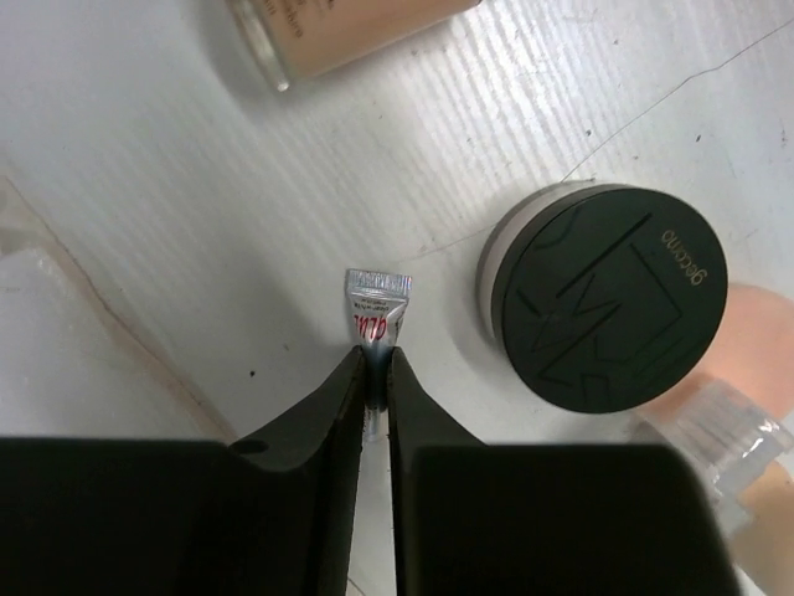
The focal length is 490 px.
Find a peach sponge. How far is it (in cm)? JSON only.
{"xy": [759, 333], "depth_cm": 15.0}
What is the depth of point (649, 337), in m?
0.13
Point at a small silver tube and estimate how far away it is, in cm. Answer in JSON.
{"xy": [379, 304], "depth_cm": 14.2}
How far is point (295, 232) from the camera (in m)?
0.14
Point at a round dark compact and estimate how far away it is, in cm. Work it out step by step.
Position in the image: (609, 294)
Opposite edges: (504, 345), (721, 248)
Apparent span = sqrt((721 - 504)^2 + (345 - 248)^2) = 238 px
True span ≈ 6.1 cm
Depth = focal length * true span / apparent span = 490 * 6.1 / 238 = 12.6 cm
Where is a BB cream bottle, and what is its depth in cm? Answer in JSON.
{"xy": [335, 25], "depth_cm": 10.0}
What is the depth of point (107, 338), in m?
0.14
